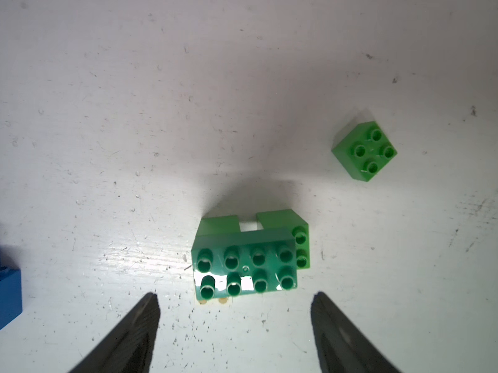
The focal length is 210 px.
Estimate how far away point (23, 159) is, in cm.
16.5
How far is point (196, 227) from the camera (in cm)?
18.2
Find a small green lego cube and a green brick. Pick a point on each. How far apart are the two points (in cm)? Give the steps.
Small green lego cube: pixel (365, 150), depth ≈ 15.8 cm
Green brick: pixel (242, 263), depth ≈ 12.4 cm
Gap across the image ≈ 11.5 cm
Depth gap = 15.8 − 12.4 = 3.4 cm
Straight-line distance = √(gap across the image² + depth gap²) = √(11.5² + 3.4²) = 12.0 cm
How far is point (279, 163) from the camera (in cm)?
17.8
